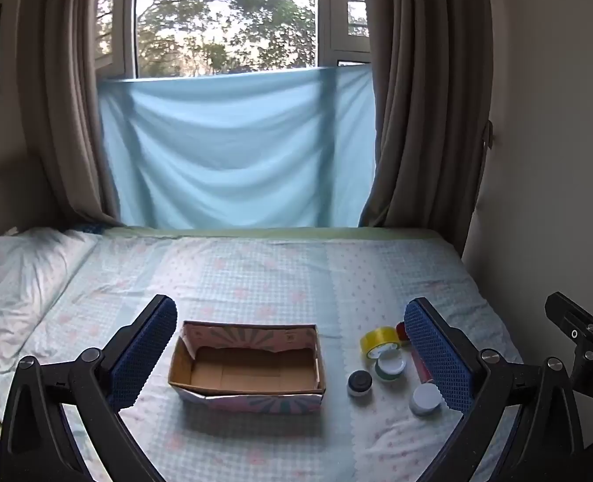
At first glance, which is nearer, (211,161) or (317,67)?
(317,67)

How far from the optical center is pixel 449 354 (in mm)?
77

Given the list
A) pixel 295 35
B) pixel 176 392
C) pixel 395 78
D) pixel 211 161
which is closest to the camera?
pixel 176 392

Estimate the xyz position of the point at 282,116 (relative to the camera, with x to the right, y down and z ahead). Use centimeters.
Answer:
(-5.6, -51.6, 104.2)

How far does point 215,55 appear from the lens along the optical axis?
91.4 cm

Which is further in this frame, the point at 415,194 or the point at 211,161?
the point at 211,161

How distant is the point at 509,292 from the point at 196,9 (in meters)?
1.71

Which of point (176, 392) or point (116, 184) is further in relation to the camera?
point (116, 184)

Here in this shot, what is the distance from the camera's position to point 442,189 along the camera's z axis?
101.6 cm

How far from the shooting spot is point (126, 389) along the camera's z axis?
0.228 feet

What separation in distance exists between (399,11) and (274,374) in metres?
1.14

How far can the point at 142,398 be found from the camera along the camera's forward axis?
0.49 meters

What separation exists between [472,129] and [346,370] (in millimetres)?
959

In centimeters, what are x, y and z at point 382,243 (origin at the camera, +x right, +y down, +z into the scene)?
(32.2, 1.3, 98.2)

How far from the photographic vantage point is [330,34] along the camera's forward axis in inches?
33.59

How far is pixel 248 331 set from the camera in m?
0.60

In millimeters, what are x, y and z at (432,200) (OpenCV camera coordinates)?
(575, -162, 1037)

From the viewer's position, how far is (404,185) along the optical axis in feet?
3.17

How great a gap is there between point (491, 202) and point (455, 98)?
1.432 ft

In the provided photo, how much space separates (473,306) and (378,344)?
1.294ft

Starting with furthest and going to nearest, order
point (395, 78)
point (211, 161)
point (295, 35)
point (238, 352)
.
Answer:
point (211, 161), point (295, 35), point (395, 78), point (238, 352)

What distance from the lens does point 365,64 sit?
912 mm

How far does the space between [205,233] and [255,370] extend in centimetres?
62.8
